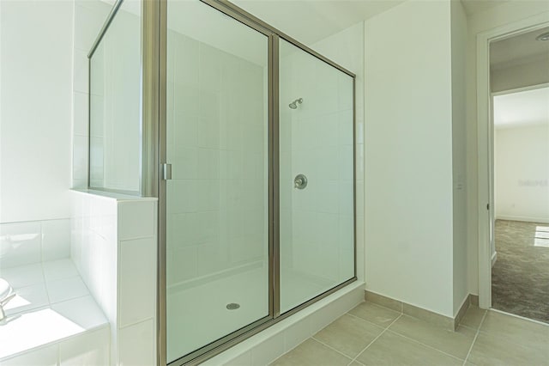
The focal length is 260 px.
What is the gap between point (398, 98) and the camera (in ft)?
6.62

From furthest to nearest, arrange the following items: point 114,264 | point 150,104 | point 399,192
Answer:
point 399,192 → point 150,104 → point 114,264

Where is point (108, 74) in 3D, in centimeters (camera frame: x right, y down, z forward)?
(-94, -61, 147)

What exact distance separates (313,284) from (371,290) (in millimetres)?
562

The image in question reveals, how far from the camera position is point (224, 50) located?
175 cm

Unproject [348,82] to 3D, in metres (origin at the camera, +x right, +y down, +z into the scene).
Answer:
(0.64, -0.87, 2.26)

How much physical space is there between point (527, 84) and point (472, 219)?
1839mm

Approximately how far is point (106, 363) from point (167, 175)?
71 cm

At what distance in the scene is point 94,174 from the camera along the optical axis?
1649 mm

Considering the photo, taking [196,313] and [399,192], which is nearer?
[196,313]

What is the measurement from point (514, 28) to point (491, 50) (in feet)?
2.11

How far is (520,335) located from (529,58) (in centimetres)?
272

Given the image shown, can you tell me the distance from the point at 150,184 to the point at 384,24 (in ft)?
7.07

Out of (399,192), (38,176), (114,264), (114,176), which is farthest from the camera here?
(399,192)

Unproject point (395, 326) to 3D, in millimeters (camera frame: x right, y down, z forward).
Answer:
(827, 978, 1776)

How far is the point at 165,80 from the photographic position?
1123 mm

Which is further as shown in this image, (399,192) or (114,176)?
(399,192)

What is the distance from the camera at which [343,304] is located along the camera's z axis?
1.95m

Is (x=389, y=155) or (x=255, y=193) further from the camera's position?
(x=389, y=155)

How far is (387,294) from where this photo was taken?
207cm

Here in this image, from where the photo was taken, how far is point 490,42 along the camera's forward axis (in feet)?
6.99

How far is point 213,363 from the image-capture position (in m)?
1.18

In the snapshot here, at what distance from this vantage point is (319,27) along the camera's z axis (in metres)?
2.28
